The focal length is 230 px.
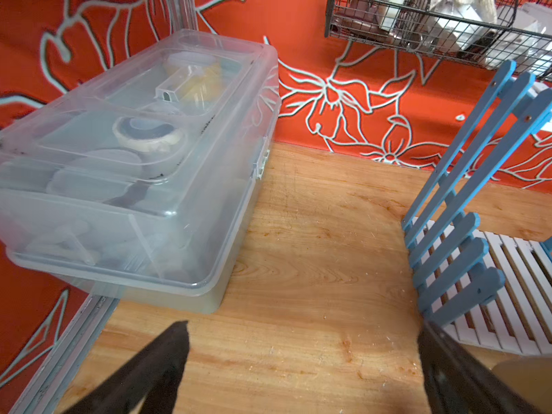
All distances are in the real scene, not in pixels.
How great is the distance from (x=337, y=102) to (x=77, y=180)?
0.495 meters

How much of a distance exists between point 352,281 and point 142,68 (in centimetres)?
42.8

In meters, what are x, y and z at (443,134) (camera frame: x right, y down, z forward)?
(0.413, -0.169, 0.525)

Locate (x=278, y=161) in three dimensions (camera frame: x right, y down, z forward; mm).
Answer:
(10, -103, 557)

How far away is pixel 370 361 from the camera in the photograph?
308 mm

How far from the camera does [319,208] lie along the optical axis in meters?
0.473

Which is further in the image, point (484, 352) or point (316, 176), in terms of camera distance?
point (316, 176)

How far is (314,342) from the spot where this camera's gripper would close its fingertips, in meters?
0.264

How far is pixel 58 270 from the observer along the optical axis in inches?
10.26

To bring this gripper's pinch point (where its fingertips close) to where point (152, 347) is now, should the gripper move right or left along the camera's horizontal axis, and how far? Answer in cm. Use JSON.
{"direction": "left", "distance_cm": 5.2}

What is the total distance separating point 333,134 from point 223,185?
414mm

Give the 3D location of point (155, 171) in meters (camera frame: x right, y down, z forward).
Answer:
(-0.100, -0.028, 0.208)

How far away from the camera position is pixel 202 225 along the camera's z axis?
0.748ft

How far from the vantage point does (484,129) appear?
260 mm

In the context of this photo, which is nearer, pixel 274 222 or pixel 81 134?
pixel 81 134

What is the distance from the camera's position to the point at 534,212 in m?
0.491

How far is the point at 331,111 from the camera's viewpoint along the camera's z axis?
54.8cm

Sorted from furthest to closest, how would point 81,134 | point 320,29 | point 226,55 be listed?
point 320,29
point 226,55
point 81,134

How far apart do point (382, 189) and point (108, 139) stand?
1.622 ft

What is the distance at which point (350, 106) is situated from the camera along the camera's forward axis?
0.531 m

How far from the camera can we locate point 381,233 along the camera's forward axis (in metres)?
0.440

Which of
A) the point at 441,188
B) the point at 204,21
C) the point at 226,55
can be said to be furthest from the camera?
the point at 204,21

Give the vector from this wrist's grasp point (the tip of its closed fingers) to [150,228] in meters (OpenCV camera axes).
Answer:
(-0.111, -0.032, 0.104)

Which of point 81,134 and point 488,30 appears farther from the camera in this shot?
point 488,30

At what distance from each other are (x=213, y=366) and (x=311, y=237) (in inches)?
9.12

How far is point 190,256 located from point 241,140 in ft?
0.477

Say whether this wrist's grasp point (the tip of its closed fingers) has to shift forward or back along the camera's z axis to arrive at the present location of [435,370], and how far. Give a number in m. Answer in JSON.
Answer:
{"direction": "back", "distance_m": 0.022}
